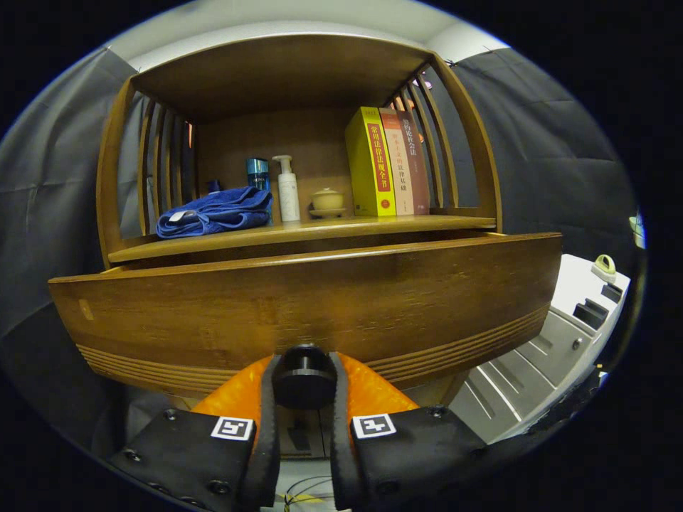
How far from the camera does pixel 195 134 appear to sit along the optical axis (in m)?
0.483

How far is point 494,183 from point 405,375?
29.7 cm

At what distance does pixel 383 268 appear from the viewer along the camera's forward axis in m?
0.142

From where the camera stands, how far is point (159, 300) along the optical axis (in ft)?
0.396

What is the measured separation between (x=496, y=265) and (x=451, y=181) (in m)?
0.273

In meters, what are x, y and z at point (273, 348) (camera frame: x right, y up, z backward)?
(-0.043, -0.070, -0.139)

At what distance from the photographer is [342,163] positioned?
22.79 inches

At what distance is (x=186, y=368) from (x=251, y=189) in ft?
1.193

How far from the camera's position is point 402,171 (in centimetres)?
43.6

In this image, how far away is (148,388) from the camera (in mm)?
122

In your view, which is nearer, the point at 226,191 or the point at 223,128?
the point at 226,191

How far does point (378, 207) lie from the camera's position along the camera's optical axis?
1.460ft

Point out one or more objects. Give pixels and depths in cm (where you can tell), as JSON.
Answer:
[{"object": "dark round knob", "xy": [304, 375]}, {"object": "wooden cabinet", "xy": [299, 142], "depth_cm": 55.3}, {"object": "countertop", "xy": [306, 231], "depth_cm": 24.2}, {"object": "white pump bottle", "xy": [288, 189], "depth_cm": 52.8}, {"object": "folded blue towel", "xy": [216, 212], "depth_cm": 31.5}, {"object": "blue-capped bottle", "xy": [257, 174], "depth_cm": 49.0}]

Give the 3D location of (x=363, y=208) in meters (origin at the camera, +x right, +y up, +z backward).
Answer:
(0.053, 0.124, -0.524)

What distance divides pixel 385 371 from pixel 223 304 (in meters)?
0.129

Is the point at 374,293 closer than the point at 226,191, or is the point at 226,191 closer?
the point at 374,293

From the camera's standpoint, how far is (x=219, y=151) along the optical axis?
52.0cm
